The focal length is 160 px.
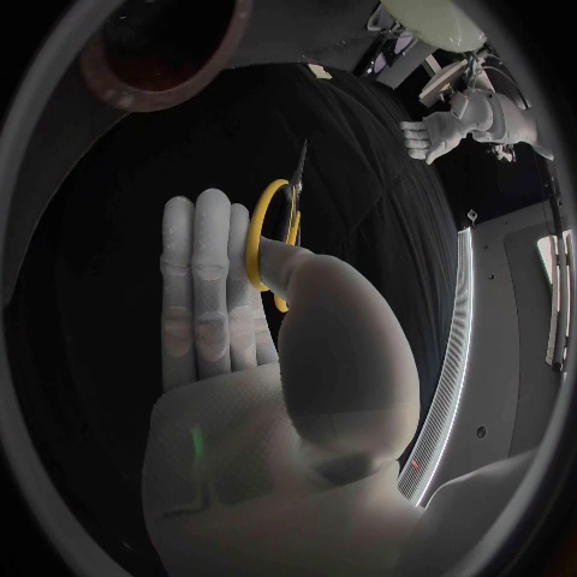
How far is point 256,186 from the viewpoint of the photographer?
0.457 m

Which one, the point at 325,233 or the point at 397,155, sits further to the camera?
the point at 397,155

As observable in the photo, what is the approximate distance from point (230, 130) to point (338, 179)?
439 mm

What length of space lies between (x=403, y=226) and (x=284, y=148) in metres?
0.762

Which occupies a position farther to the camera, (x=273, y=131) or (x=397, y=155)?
(x=397, y=155)

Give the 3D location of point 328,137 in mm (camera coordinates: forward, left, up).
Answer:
(591, -202, 538)

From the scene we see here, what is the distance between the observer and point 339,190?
584 millimetres

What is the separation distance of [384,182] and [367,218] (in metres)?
0.315

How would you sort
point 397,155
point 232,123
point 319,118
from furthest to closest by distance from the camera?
1. point 397,155
2. point 319,118
3. point 232,123

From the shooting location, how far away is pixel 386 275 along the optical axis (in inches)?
26.35

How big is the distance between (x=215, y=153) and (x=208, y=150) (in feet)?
0.084

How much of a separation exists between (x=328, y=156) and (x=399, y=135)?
1.172 metres

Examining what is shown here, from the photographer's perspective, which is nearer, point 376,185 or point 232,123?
point 232,123

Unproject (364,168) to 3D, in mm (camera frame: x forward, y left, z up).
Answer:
(671, -407, 477)

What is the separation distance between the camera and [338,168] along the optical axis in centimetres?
59.3

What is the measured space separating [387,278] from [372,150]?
602 mm

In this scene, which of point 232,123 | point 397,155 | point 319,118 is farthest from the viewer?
point 397,155

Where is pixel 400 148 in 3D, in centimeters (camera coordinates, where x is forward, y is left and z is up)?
(94.8, -97.8, 93.1)

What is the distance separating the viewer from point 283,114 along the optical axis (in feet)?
1.673

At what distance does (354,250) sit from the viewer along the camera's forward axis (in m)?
0.592

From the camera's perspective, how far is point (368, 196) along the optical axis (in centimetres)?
65.7

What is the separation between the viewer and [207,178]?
1.371 feet

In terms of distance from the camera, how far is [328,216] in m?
0.552
